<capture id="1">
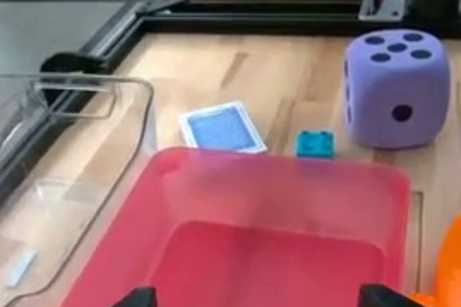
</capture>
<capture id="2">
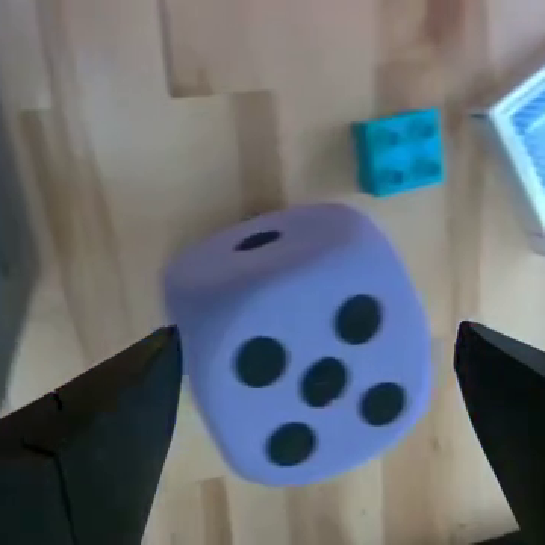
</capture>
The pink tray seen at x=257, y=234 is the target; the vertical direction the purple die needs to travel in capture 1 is down.
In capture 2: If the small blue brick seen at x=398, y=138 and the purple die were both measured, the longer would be the purple die.
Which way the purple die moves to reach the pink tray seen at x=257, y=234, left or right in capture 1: left.
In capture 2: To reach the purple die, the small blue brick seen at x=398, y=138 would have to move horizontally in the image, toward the left.
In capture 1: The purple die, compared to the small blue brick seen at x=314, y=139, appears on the right side in the image.
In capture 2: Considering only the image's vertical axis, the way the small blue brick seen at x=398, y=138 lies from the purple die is up.
